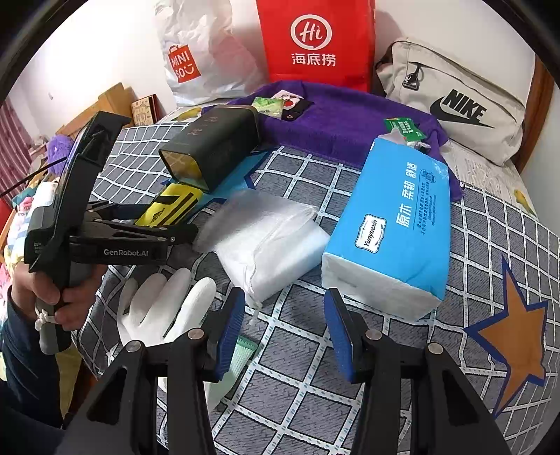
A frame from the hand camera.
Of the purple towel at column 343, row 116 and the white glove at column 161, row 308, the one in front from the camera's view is the white glove.
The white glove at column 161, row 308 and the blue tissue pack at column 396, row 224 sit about 18.7 cm from each other.
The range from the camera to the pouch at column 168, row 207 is 20.5 cm.
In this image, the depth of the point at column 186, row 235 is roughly 18.9 cm.
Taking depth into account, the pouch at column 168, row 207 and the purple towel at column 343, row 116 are 32.0 cm apart.
